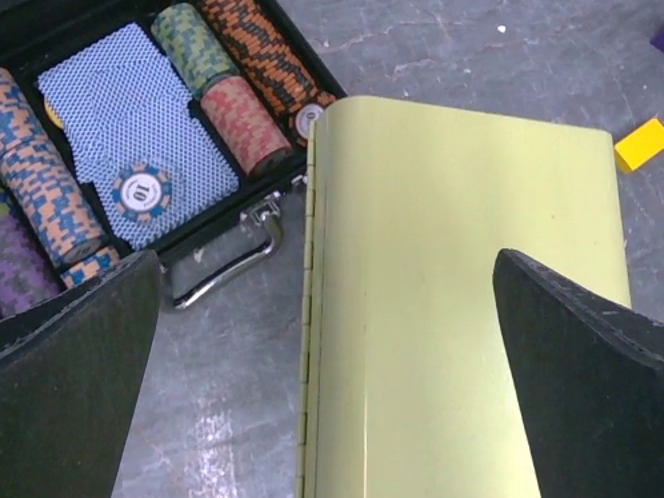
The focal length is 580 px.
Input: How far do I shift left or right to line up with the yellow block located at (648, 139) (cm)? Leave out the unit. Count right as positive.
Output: 26.6
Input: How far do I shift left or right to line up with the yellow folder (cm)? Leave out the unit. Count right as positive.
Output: 5.2
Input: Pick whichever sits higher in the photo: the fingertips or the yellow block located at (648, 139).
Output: the yellow block located at (648, 139)
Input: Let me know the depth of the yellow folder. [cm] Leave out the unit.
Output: 25.9
